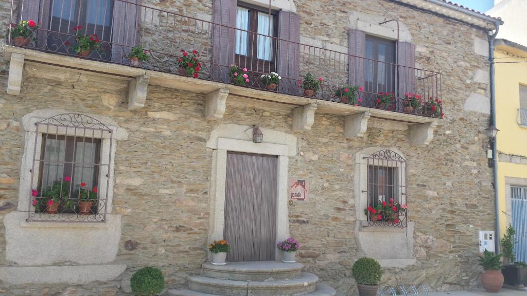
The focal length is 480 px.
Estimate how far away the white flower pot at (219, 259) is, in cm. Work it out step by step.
Endpoints: (210, 258), (226, 258)
Actual size ≈ 23.4 cm
Size in the image = 226 − 210 = 16 px
Depth = focal length × actual size ÷ size in the image = 480 × 23.4 ÷ 16 = 702.0 cm
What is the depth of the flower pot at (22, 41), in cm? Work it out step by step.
Endpoints: (12, 40), (30, 41)
Actual size ≈ 21.6 cm
Size in the image = √((30 − 12)² + (41 − 40)²) = 18 px
Depth = focal length × actual size ÷ size in the image = 480 × 21.6 ÷ 18 = 576.0 cm
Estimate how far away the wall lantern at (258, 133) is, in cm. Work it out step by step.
Endpoints: (257, 125), (257, 143)
Actual size ≈ 29.6 cm
Size in the image = 143 − 125 = 18 px
Depth = focal length × actual size ÷ size in the image = 480 × 29.6 ÷ 18 = 789.3 cm
